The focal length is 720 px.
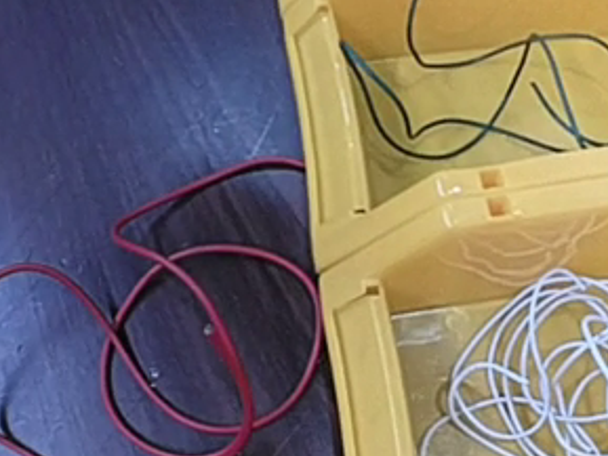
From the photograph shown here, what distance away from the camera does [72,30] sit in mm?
349

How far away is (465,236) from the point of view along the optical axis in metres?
0.212

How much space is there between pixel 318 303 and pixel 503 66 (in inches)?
5.57

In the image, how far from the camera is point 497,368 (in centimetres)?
25.5

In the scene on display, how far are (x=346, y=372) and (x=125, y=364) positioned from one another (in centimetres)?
9.4

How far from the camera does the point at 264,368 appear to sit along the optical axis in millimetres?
272

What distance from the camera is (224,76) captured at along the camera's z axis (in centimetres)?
32.9

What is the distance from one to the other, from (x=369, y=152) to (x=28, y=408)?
0.585 feet

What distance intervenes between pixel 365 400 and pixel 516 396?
6.7 centimetres

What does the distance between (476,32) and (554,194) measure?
5.14 inches

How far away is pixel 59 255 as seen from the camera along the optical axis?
0.296m

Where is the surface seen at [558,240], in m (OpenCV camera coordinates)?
(0.084, 0.005, 0.226)

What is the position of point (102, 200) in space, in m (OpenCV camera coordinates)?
(-0.089, -0.011, 0.306)

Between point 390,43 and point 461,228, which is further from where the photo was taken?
point 390,43

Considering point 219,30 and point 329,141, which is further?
point 219,30

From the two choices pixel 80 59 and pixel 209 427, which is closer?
pixel 209 427

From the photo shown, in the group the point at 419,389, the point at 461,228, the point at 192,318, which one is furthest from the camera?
the point at 192,318

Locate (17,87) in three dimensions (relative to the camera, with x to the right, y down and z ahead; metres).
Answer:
(-0.145, -0.070, 0.336)

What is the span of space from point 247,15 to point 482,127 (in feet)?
0.426

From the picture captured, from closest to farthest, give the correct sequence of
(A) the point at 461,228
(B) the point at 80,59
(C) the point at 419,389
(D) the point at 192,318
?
(A) the point at 461,228, (C) the point at 419,389, (D) the point at 192,318, (B) the point at 80,59

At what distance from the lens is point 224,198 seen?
0.995ft

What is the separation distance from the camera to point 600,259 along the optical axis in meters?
0.250

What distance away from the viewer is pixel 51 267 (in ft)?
0.965
